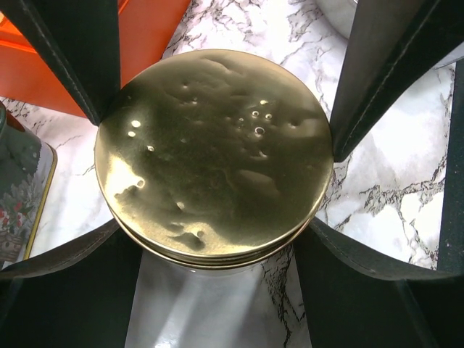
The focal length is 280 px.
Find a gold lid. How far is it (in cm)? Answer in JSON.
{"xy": [214, 159], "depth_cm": 9.2}
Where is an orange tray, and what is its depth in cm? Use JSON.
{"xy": [148, 22], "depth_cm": 17.2}
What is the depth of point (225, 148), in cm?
9.4
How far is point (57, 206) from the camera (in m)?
0.15
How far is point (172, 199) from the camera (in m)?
0.09
